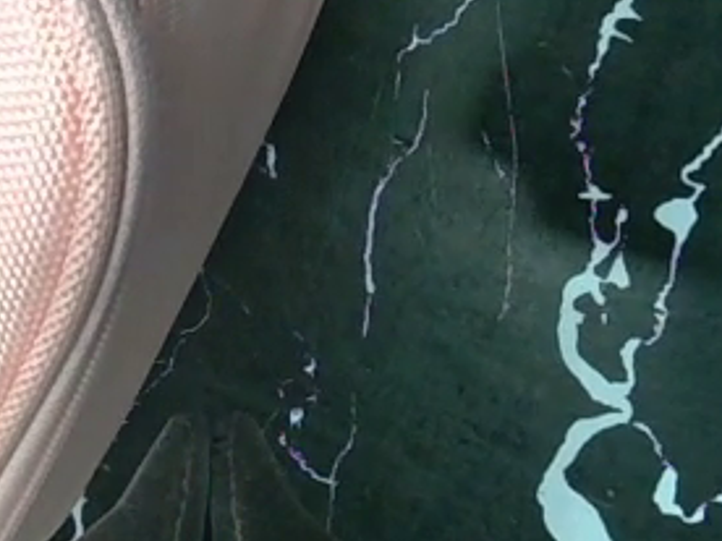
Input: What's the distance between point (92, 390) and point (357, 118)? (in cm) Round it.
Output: That's roughly 9 cm.
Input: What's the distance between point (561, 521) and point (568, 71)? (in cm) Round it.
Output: That's roughly 9 cm.
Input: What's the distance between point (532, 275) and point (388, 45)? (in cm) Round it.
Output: That's roughly 5 cm.
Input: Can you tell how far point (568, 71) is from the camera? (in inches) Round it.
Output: I'd say 8 in.
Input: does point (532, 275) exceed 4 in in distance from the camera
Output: Yes.
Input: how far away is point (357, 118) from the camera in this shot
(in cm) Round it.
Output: Approximately 23 cm.
